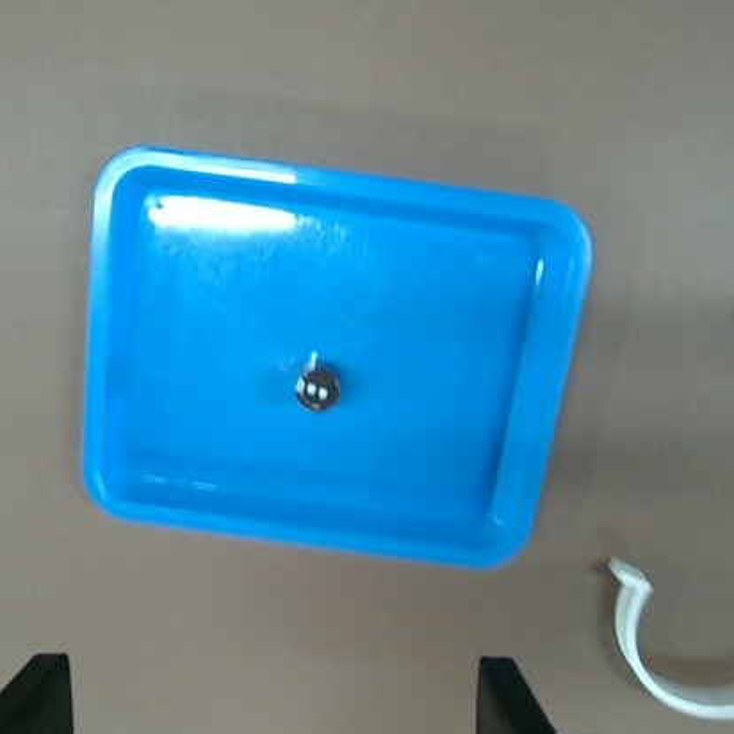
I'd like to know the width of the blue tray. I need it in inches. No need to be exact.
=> 13
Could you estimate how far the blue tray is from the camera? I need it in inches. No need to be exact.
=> 19
